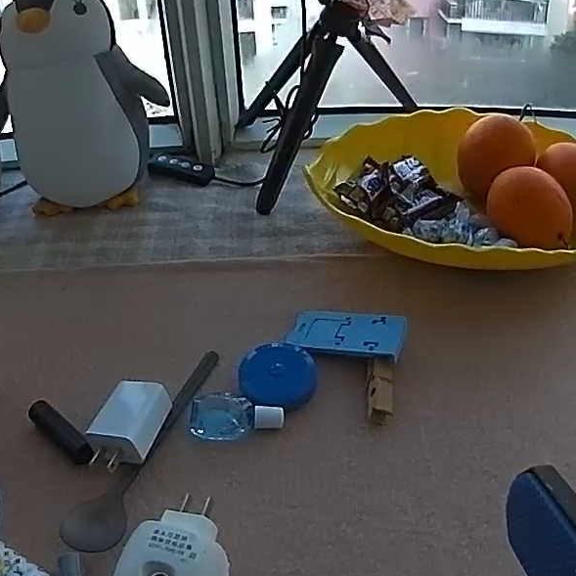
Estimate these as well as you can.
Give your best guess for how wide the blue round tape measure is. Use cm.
5.0 cm wide.

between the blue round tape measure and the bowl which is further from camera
My answer is the bowl.

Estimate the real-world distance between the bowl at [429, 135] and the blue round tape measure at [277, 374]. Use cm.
Roughly 30.2 cm.

